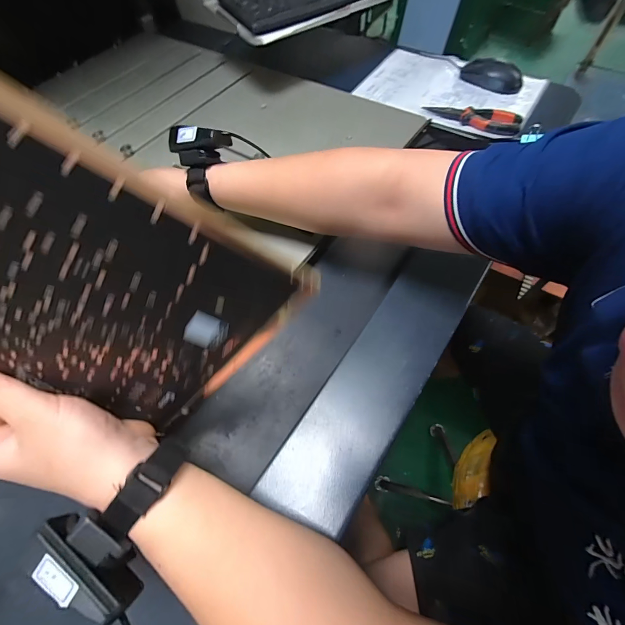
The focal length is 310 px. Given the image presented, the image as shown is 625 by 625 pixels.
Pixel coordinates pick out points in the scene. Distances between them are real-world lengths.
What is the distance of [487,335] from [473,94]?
46.1cm

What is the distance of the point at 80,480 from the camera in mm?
195

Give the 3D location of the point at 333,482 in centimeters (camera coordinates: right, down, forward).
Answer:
(1.9, 15.5, 28.6)

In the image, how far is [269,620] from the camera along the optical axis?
194 millimetres

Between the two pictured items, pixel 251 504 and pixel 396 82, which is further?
pixel 396 82

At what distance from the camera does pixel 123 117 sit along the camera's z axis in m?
0.59

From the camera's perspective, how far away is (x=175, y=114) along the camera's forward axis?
58.9cm

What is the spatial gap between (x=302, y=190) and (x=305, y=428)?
24.8cm

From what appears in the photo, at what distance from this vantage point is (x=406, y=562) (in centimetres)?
40.0

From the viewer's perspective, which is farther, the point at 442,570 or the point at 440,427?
the point at 440,427

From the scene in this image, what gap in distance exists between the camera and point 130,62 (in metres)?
0.69

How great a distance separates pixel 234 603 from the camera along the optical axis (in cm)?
19.3

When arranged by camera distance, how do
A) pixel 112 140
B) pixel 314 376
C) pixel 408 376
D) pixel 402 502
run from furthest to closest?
pixel 402 502 → pixel 112 140 → pixel 314 376 → pixel 408 376

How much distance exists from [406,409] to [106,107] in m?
0.76

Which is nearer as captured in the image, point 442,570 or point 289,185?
point 289,185

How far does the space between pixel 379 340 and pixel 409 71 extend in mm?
584

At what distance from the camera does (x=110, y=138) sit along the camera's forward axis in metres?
0.56

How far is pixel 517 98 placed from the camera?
557 mm

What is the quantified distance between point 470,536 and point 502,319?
0.43m

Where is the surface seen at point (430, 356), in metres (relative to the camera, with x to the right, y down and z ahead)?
(0.129, 0.049, 0.342)

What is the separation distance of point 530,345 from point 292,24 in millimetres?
701

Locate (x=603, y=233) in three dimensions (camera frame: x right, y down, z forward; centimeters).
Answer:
(17.9, -4.8, 19.2)

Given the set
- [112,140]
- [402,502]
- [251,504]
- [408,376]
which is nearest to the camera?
[251,504]
